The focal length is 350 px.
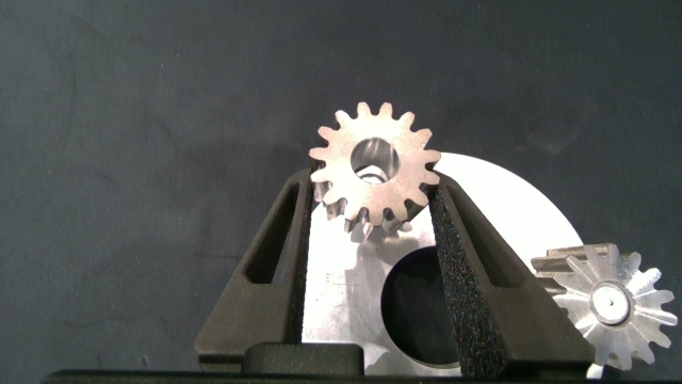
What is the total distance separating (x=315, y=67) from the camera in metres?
0.18

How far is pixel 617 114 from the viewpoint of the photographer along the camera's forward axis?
6.75 inches

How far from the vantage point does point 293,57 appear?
0.18 metres

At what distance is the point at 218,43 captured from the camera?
7.44 inches

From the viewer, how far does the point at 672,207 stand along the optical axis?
0.16 metres

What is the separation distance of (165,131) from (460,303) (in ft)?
0.53

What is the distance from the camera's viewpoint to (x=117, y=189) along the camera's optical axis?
0.566 feet

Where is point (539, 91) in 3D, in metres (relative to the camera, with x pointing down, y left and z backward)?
(-0.051, -0.102, -0.176)

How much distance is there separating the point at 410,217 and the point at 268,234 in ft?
0.15

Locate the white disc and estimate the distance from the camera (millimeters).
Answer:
(512, 208), 154 millimeters

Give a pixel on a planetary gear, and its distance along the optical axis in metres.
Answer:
(375, 166), 0.124 metres

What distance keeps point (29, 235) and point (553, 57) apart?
281 millimetres

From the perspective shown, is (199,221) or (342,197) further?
(199,221)

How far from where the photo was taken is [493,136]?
0.17 meters

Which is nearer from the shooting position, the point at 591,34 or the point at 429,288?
the point at 429,288

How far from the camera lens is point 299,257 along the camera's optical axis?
0.274 feet

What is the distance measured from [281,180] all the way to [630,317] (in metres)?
0.14

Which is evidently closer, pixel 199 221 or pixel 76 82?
pixel 199 221

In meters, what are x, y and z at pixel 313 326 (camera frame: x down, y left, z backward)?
(0.058, 0.012, -0.147)
